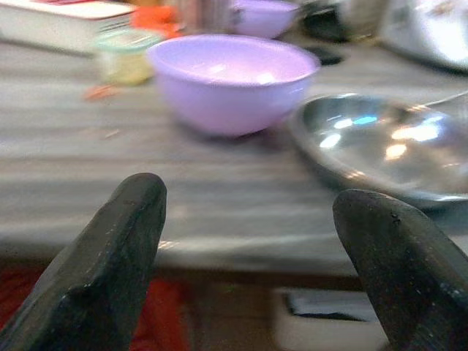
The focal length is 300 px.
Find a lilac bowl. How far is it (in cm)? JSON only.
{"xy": [231, 85], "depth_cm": 20.2}
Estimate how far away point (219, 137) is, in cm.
25.0
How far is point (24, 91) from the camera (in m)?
0.30
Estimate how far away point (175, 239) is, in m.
0.16
